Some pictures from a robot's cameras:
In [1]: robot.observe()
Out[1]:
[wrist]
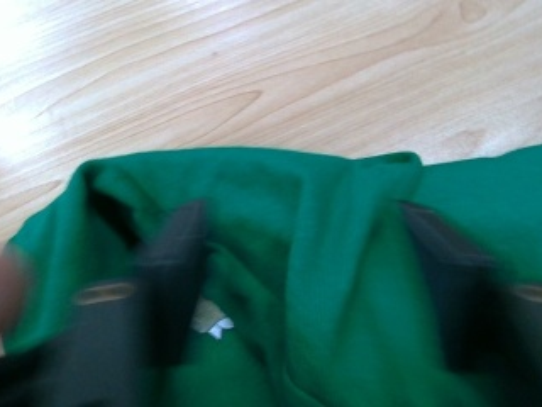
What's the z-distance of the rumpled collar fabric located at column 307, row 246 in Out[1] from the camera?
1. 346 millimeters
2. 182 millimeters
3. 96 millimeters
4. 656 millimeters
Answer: 3
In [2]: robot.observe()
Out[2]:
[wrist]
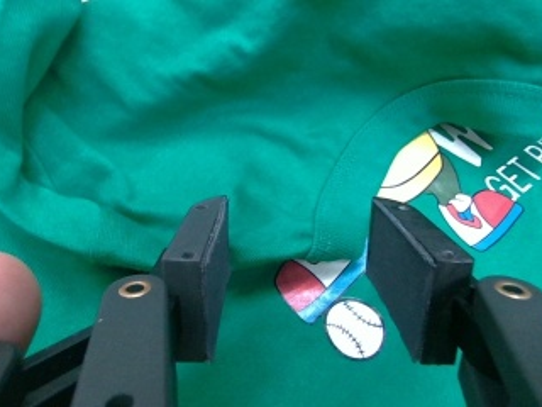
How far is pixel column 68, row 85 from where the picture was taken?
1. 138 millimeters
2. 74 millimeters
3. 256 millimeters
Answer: 1
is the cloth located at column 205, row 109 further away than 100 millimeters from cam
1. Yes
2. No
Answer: 1
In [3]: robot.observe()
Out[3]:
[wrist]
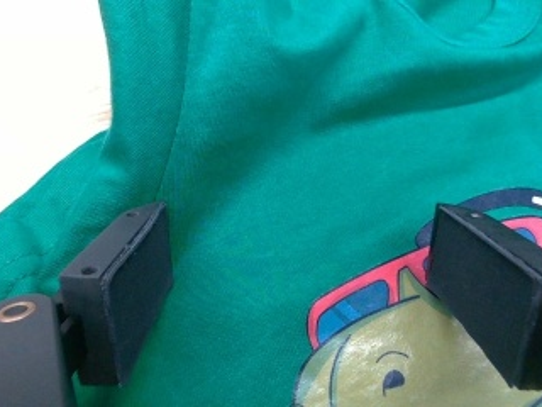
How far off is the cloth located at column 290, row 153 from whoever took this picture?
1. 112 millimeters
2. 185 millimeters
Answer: 1
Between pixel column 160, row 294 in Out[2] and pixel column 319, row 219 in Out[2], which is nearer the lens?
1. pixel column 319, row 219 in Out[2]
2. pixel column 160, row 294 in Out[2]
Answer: 2
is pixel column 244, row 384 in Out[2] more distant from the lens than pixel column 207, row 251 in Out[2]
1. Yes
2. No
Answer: 1
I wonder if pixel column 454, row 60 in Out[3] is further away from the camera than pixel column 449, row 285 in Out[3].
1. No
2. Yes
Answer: 2
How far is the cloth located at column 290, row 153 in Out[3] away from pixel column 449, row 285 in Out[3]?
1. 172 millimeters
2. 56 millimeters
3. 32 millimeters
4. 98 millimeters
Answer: 2
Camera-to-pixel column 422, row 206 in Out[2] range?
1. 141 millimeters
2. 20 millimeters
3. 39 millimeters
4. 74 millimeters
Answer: 1
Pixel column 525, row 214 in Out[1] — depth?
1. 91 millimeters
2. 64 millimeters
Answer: 1
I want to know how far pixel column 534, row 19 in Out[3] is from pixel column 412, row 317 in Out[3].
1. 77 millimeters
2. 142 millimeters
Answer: 2
